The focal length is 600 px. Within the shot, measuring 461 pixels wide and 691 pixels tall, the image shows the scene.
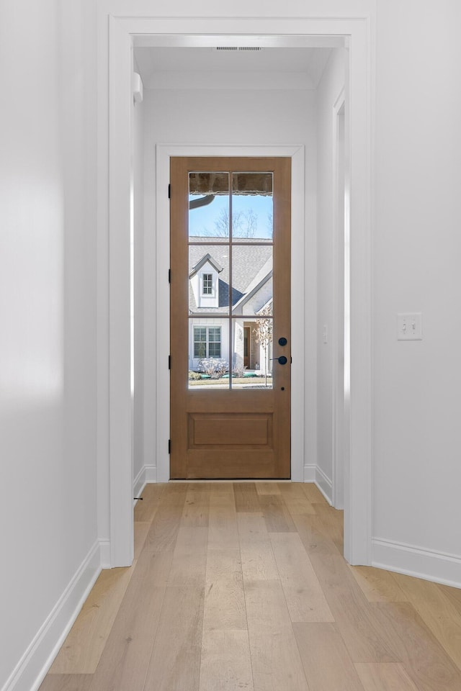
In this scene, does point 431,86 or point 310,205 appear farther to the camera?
point 310,205

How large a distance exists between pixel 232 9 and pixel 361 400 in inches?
70.7

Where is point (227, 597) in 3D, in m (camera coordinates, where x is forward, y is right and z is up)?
(2.29, -0.01, -0.96)

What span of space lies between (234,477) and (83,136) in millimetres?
2652

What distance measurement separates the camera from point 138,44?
2.71m

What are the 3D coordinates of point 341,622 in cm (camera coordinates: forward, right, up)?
(208, 38, -96)

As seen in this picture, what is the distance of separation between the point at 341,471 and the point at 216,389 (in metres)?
1.14

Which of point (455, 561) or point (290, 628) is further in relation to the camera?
point (455, 561)

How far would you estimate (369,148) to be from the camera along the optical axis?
2.62m

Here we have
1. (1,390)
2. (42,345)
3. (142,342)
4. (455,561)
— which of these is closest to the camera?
(1,390)

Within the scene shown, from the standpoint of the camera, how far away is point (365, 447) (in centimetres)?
264

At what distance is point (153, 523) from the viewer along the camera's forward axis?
3.24 metres

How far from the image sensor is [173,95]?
4.21 m

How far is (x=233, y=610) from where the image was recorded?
2.19m

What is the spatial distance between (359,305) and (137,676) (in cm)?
167

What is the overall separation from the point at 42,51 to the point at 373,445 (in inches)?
77.5

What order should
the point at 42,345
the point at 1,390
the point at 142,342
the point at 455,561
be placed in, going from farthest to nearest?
1. the point at 142,342
2. the point at 455,561
3. the point at 42,345
4. the point at 1,390

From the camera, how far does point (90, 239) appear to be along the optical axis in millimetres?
2480

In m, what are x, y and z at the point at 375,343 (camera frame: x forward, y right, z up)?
(2.63, 0.64, 0.01)

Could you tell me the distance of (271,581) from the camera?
8.07ft

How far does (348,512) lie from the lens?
2.67 m

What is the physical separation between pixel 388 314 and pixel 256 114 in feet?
7.37

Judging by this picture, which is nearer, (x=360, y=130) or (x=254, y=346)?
(x=360, y=130)
